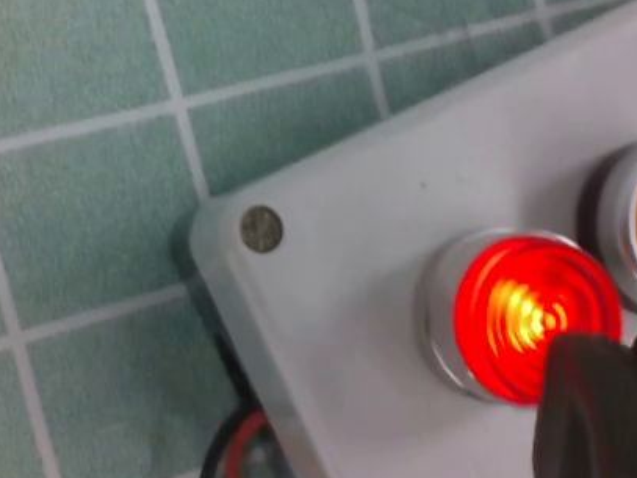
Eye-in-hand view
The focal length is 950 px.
I need the actual distance from point (426, 72) to the lit red button at pixel (526, 311), not the on-screen one.
9.8 cm
Hey, which is nearer the camera, the lit red button at pixel (526, 311) or point (426, 72)?
The lit red button at pixel (526, 311)
Is point (257, 108) nearer to the camera than point (262, 184), or the other way round?
Point (262, 184)
How far off is point (531, 83) from whoever took this picture?
16.1 cm
Is point (52, 36) more in the foreground than point (537, 18)? (yes/no)
Yes
Distance, point (537, 18) to point (52, 36)?
11.6 cm
